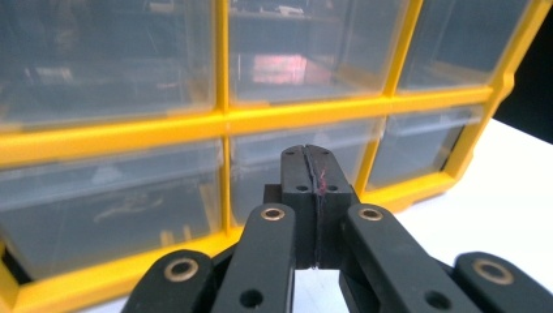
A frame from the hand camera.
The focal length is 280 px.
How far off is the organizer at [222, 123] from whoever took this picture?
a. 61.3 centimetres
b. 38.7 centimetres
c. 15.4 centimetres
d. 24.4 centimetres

c

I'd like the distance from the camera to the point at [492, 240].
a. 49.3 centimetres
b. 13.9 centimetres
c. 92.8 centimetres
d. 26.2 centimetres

d

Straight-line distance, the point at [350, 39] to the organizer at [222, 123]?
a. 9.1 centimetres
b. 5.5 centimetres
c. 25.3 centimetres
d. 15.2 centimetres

a

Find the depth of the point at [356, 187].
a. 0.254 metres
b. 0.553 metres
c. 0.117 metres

a

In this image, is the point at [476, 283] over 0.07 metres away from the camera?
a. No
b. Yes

a

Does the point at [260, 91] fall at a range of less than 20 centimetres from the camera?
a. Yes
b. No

a

